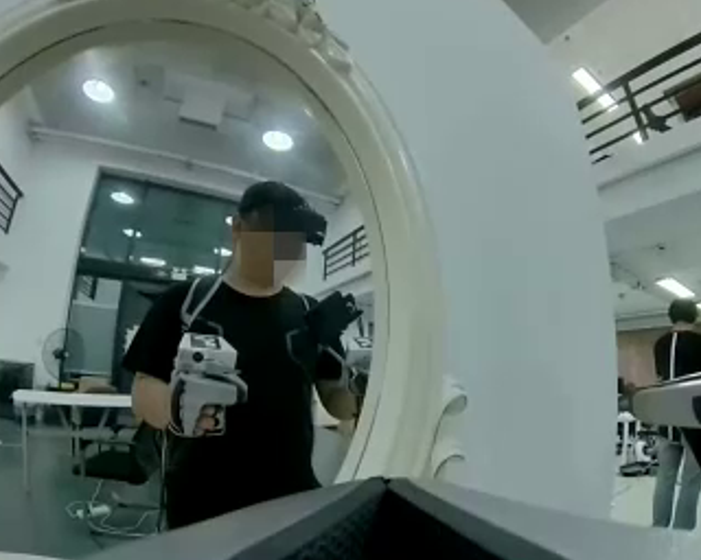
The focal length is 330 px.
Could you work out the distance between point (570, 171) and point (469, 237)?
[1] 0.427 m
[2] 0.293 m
1
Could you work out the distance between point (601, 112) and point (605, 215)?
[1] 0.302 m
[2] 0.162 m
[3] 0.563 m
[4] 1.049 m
4
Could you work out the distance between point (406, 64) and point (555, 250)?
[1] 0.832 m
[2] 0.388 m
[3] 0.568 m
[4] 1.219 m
2
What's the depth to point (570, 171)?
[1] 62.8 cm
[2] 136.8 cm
1
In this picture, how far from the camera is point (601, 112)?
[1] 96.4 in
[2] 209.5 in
1
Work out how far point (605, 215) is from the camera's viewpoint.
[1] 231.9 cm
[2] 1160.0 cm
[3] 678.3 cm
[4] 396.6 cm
1
